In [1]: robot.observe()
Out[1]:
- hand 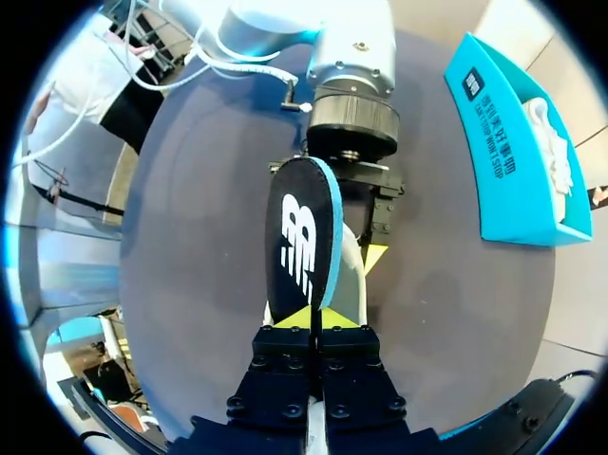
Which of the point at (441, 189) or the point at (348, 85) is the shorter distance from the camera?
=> point at (348, 85)
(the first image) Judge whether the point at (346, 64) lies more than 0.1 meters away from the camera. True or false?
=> true
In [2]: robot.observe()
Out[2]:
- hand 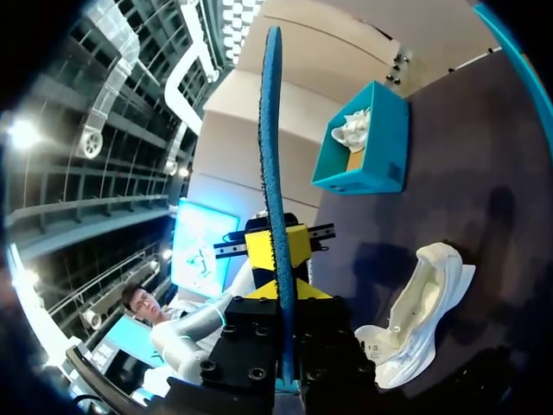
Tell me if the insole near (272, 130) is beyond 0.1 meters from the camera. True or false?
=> false
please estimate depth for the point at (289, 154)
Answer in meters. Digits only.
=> 1.727
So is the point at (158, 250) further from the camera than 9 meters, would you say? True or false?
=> false
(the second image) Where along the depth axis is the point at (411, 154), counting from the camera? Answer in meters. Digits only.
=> 0.384
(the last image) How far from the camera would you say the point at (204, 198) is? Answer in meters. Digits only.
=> 1.895
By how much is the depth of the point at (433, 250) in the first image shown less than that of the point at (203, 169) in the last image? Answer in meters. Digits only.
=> 1.549
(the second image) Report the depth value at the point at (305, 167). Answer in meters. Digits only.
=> 1.812
